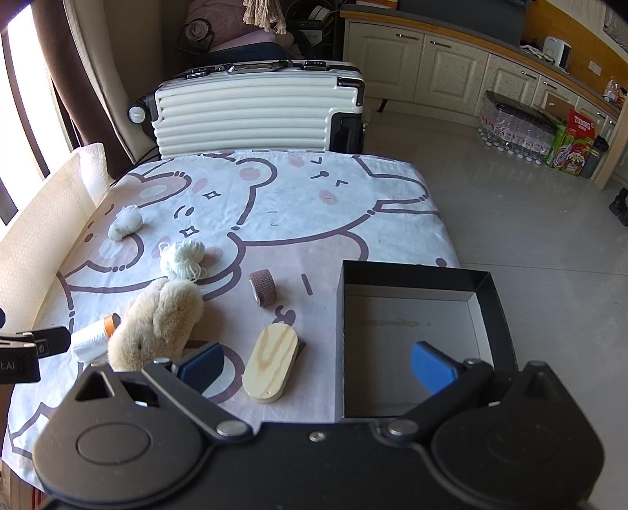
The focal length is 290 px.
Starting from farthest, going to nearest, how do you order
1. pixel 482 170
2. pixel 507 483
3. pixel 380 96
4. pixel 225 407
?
1. pixel 380 96
2. pixel 482 170
3. pixel 225 407
4. pixel 507 483

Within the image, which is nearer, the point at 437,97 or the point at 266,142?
the point at 266,142

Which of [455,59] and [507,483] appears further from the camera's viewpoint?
[455,59]

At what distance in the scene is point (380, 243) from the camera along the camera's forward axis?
45.1 centimetres

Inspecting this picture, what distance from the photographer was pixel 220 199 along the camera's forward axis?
510 mm

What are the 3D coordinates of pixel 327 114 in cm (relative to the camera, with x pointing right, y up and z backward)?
(1.6, 33.3, -55.2)

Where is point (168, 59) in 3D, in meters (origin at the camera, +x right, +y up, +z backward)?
(-0.465, 0.656, -0.628)

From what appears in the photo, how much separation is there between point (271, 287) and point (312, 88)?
1.384 feet

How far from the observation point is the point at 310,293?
0.387 metres

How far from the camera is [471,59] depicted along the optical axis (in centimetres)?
98.8

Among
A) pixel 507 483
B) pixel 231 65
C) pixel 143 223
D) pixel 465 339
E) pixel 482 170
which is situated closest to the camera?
pixel 507 483

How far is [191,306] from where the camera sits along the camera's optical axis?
30.9 cm

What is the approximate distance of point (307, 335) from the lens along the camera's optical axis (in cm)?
34.9

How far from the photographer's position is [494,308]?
0.318m

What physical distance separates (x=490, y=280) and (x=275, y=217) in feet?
1.126

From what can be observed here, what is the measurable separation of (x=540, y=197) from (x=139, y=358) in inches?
52.19

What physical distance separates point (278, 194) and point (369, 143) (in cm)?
68.8

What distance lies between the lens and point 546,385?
6.5cm

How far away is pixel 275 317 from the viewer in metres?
0.363

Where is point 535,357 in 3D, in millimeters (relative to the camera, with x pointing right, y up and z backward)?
(486, -193, -511)

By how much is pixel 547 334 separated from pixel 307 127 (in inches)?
29.39

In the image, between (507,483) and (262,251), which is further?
(262,251)

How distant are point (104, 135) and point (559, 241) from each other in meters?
1.385
